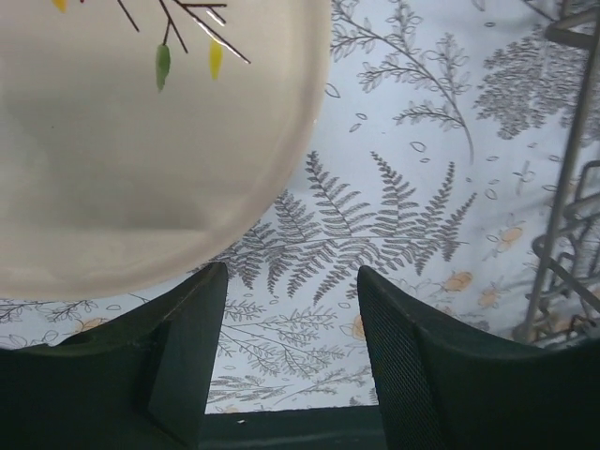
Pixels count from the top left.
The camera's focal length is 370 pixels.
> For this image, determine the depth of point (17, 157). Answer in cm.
Roughly 13.8 centimeters.
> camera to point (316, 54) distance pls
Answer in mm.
Approximately 136 millimeters.
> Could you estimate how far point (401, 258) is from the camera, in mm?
The depth is 214 millimeters.
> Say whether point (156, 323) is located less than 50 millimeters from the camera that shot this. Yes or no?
No.
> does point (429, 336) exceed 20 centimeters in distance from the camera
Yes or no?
No.
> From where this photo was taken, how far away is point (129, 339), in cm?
Approximately 7.4 centimeters.
